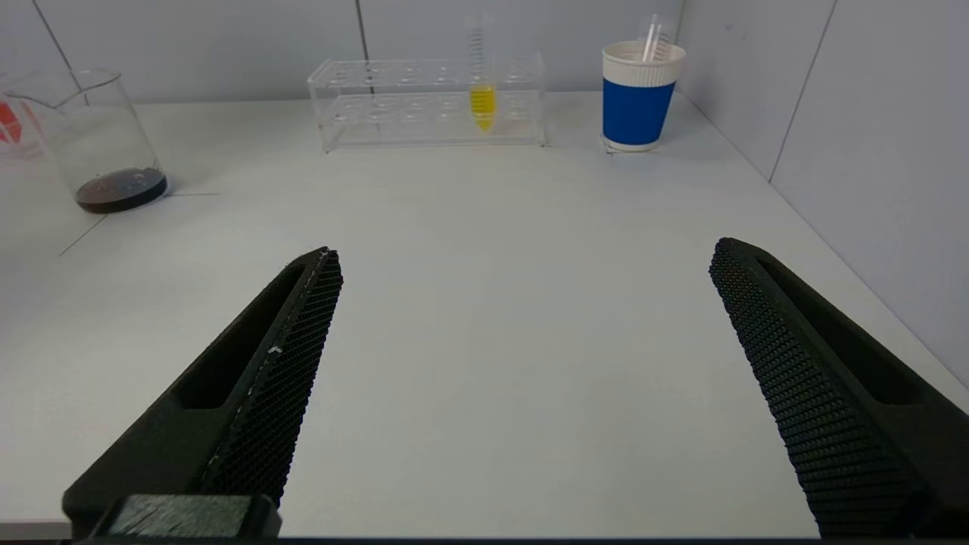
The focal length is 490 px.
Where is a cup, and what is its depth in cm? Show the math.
Location: (637, 80)
Endpoints: (643, 61), (643, 151)
Span in pixels = 151 - 61 = 90 px
True span ≈ 8.7 cm
Distance from the camera = focal length × true span / span in pixels = 490 × 8.7 / 90 = 47.4 cm
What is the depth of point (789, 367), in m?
0.089
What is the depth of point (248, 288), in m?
0.340
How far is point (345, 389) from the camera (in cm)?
26.8
